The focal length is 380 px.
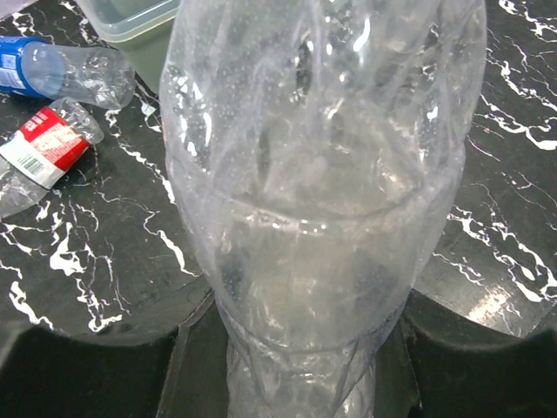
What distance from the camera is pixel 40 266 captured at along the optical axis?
39.4cm

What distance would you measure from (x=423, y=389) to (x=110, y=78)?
1.552ft

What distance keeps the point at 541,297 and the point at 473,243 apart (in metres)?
0.08

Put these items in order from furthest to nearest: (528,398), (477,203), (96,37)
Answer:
(96,37) > (477,203) > (528,398)

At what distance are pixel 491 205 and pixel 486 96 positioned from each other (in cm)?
13.7

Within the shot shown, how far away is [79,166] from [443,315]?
0.44 metres

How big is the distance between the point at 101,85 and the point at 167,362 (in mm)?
448

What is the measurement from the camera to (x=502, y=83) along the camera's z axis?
16.58 inches

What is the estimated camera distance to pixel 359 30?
0.218 ft

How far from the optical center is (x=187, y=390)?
0.07 meters

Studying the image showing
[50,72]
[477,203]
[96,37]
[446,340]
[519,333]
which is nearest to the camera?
[446,340]

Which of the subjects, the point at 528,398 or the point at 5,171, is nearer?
the point at 528,398

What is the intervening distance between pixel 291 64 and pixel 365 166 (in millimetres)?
23

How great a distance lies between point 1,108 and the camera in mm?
472

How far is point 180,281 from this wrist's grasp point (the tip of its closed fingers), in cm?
25.4

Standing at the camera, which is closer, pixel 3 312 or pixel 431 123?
pixel 431 123

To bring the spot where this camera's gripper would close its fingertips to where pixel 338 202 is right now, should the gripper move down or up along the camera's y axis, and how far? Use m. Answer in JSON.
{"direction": "up", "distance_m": 0.020}

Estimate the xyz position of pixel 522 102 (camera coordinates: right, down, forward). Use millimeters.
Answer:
(281, -123, 409)

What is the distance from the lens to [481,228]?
0.36 meters

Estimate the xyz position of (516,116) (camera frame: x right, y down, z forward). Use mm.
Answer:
(270, -105, 404)

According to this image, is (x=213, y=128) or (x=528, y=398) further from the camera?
(x=213, y=128)

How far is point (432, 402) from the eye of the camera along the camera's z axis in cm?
6.0

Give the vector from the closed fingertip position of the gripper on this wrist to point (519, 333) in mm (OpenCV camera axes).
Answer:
(212, 96, 177)

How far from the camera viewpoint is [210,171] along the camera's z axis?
0.235ft

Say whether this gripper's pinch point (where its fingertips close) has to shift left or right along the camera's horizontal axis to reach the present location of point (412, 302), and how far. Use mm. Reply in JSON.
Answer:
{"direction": "right", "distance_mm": 23}

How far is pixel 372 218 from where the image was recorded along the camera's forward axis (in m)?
0.07

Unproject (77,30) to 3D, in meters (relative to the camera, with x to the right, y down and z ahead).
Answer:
(-0.260, -0.232, 0.508)
